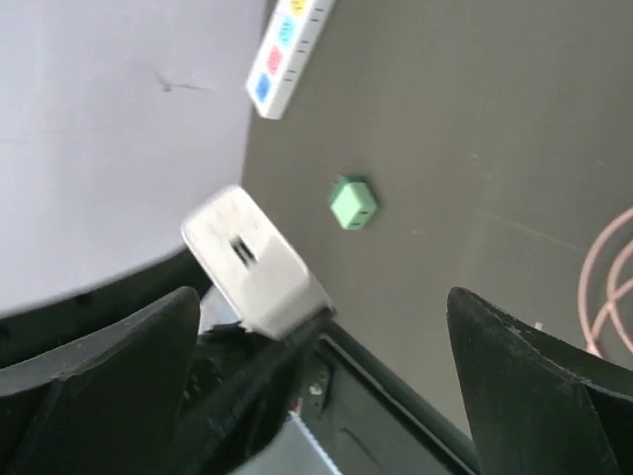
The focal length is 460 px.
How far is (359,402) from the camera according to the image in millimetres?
496

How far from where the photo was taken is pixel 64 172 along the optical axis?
68.5 centimetres

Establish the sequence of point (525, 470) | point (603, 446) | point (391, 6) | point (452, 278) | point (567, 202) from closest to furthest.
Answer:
point (603, 446) → point (525, 470) → point (567, 202) → point (452, 278) → point (391, 6)

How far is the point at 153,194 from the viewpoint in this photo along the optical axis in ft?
2.512

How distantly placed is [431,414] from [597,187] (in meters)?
0.250

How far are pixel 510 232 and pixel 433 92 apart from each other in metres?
0.148

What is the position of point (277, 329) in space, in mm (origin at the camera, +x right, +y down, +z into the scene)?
(-15, 36, 179)

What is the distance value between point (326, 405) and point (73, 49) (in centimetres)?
58.6

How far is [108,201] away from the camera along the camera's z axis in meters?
0.732

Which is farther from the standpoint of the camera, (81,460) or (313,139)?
(313,139)

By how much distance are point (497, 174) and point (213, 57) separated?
547mm

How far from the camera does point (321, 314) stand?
0.193 metres

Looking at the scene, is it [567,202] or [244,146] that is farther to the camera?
[244,146]

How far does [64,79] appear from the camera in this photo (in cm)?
64.3

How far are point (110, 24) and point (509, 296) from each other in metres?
0.636

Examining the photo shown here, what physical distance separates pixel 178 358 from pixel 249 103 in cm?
71.8

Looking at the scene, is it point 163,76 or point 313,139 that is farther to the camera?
point 163,76

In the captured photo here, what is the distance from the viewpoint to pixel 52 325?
0.189 meters

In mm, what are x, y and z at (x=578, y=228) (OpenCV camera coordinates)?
(177, -6, 298)

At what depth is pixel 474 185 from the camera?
36.9 centimetres

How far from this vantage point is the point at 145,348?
0.345 feet

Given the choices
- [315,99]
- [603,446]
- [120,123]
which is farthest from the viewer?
[120,123]

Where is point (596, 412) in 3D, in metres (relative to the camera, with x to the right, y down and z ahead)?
(0.042, 0.026, 0.066)
